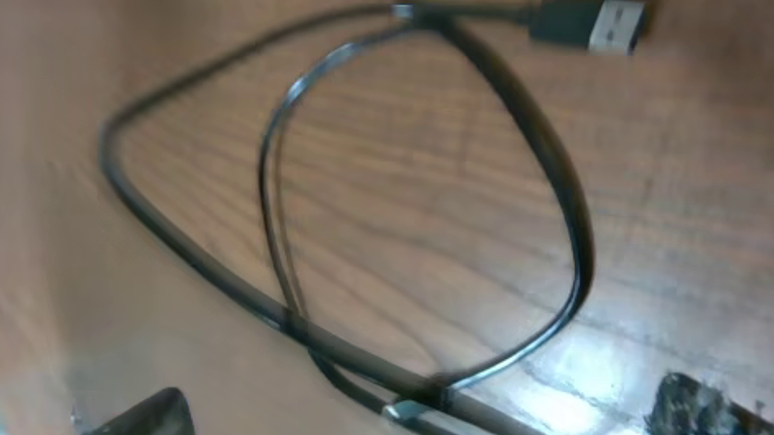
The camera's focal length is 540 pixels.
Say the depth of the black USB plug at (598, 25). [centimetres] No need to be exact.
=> Roughly 16 cm from the viewpoint.
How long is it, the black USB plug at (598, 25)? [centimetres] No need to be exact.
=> It's about 4 cm long.
